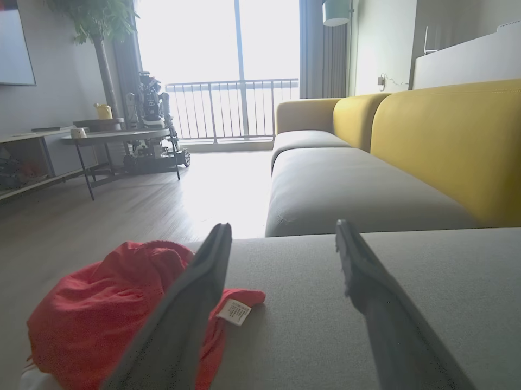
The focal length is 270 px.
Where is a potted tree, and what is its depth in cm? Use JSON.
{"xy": [97, 32], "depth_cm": 272.9}
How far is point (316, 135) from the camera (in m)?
2.24
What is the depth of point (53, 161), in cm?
205.1
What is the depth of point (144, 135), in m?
2.15
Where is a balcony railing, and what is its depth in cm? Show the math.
Position in the image: (233, 103)
Opposite edges: (232, 81), (235, 137)
Span in the image = sqrt((235 - 232)^2 + (137 - 81)^2) = 56 px
True span: about 81.0 cm
Depth = focal length * true span / span in the image = 270 * 81.0 / 56 = 390.5 cm
